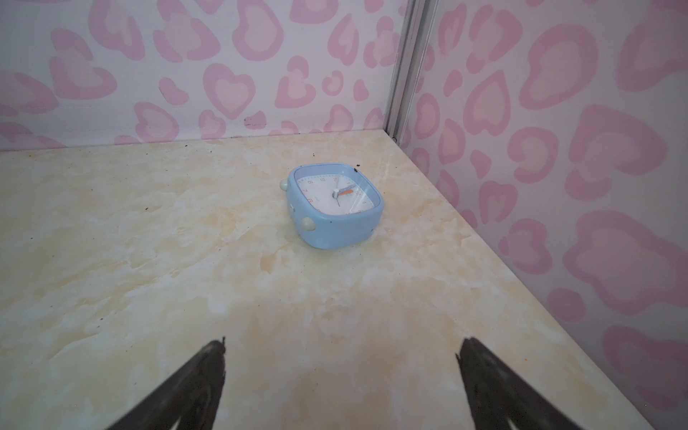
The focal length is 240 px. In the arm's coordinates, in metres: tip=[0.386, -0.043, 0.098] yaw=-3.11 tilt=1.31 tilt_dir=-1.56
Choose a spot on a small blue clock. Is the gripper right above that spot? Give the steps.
Small blue clock: pixel (335, 204)
Going straight down, the gripper lands at: (330, 413)
Gap right in the picture ≈ 0.001 m
Gap up in the picture ≈ 0.151 m
Picture right, in the arm's axes = (cos(yaw), sin(yaw)) = (cos(-3.11), sin(-3.11)) = (-1.000, -0.032)
Picture up, in the arm's axes = (-sin(yaw), cos(yaw)) = (0.032, -1.000)
Move = gap right × picture right + gap up × picture up = 0.001 × (-1.000, -0.032) + 0.151 × (0.032, -1.000) = (0.004, -0.151) m
Goal = tip + move = (0.386, -0.043) + (0.004, -0.151) = (0.390, -0.194) m
Distance to move = √(0.004² + (-0.151)²) = 0.151 m
Lined up (within 0.02 m)? 0.151 ≥ 0.02, so no
